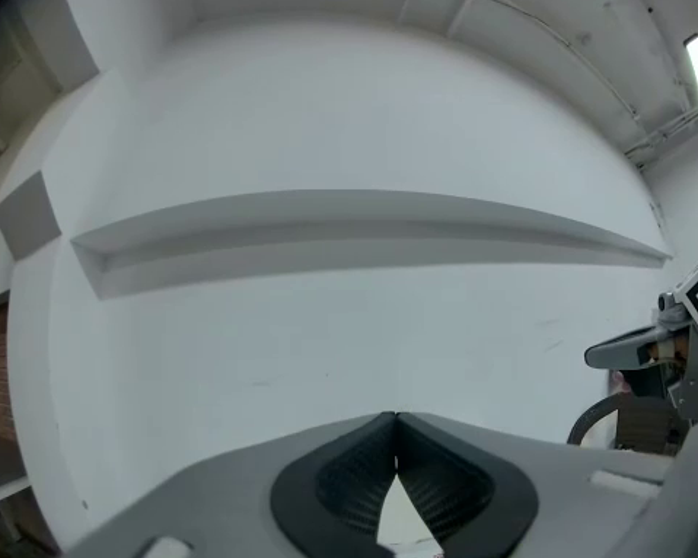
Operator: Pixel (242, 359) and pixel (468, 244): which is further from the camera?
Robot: pixel (468, 244)
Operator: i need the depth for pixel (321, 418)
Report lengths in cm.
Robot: 52.7
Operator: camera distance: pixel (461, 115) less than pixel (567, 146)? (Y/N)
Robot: Y
